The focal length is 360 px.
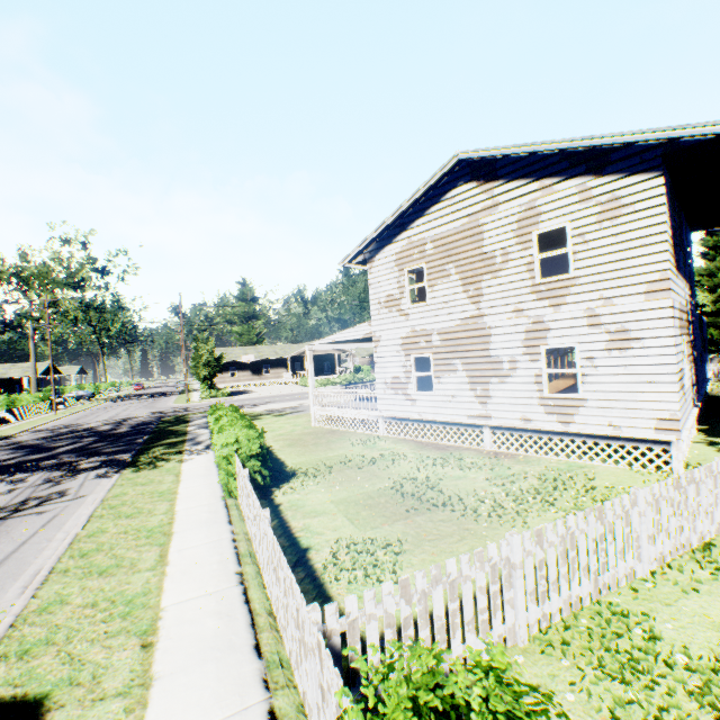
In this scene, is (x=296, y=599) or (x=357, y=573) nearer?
(x=296, y=599)

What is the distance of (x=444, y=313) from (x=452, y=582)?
420 inches

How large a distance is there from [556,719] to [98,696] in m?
4.70

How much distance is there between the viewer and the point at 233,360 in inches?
2109

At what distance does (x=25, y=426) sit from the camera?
27.8 m

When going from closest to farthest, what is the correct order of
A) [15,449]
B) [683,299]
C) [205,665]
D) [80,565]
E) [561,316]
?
1. [205,665]
2. [80,565]
3. [561,316]
4. [683,299]
5. [15,449]

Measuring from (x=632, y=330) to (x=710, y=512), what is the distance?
16.2 feet

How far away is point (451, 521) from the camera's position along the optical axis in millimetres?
7492

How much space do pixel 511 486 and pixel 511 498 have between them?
81 centimetres

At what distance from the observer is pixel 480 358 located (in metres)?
12.5

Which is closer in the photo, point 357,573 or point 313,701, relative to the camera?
point 313,701

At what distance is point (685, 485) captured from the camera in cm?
579

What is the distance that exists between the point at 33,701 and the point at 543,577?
232 inches

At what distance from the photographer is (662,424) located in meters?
9.14

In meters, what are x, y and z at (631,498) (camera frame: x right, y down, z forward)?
(3.92, 2.01, 5.20)

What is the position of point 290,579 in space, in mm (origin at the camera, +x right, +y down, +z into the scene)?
(-733, 2329, 3812)

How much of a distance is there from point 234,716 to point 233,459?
613cm

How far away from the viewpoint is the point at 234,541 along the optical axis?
7.11 metres

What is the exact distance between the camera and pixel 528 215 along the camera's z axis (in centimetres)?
1115

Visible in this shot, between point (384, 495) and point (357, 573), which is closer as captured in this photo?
point (357, 573)

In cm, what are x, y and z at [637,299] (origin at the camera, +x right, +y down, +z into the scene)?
(720, -156, 935)

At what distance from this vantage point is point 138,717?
362 centimetres

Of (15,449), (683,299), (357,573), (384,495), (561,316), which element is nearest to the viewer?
(357,573)
